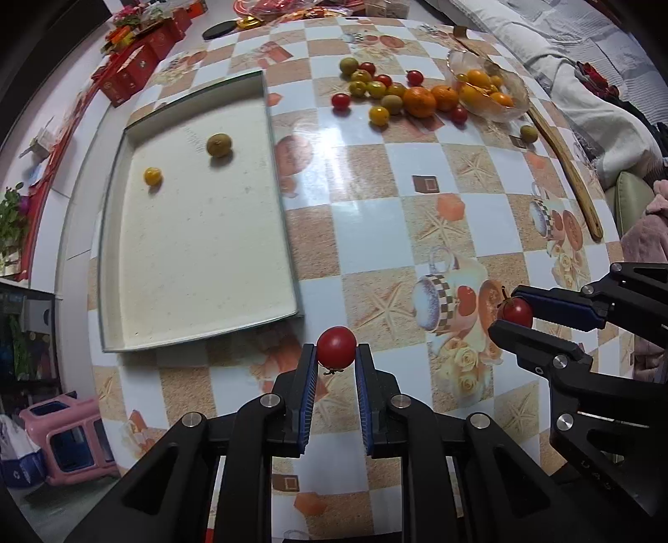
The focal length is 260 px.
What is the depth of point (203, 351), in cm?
20.8
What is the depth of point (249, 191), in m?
0.23
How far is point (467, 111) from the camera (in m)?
0.25
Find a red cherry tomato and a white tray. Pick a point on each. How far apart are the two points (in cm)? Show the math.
Red cherry tomato: pixel (337, 343), depth ≈ 11.8 cm
White tray: pixel (196, 261), depth ≈ 21.7 cm
Difference across the image ≈ 14.2 cm
Depth difference = 21.7 - 11.8 = 9.9 cm
Distance = √(difference across the image² + depth difference²) = √(14.2² + 9.9²) = 17.3 cm
